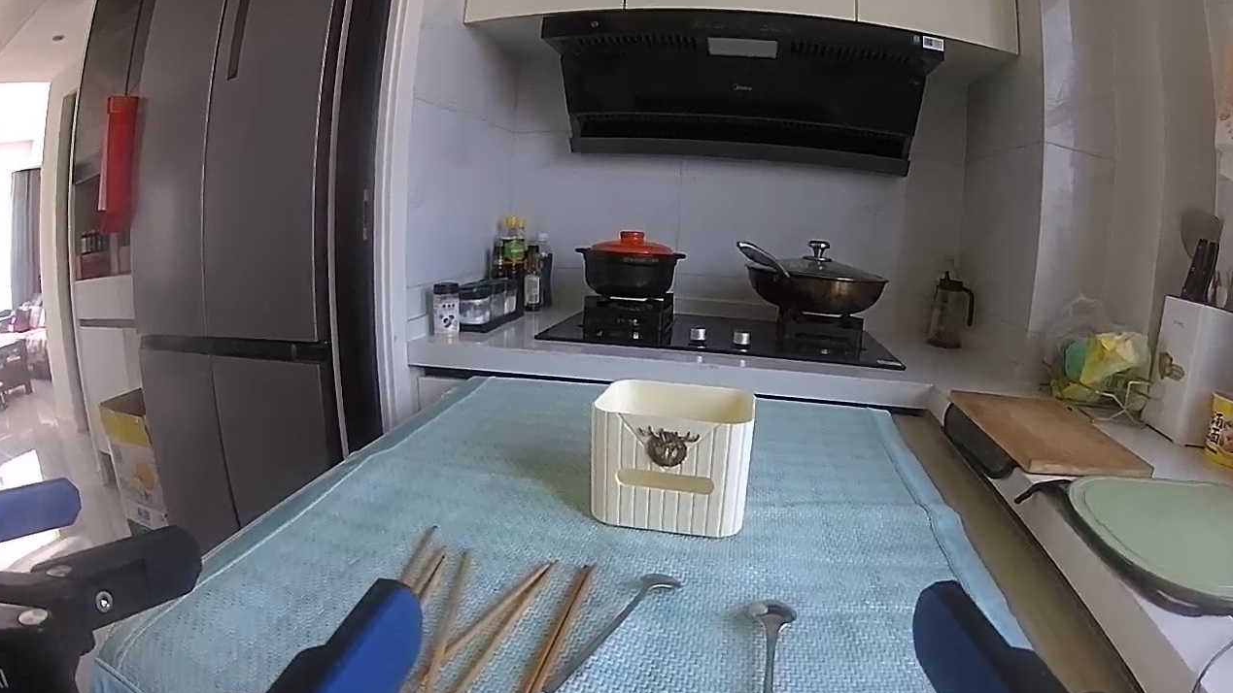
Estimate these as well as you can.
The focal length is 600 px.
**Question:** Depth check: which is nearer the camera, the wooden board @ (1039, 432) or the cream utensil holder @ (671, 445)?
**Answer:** The cream utensil holder

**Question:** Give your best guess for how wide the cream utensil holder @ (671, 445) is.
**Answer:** Around 157 mm

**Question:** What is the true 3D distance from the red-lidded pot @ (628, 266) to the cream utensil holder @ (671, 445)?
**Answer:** Around 795 mm

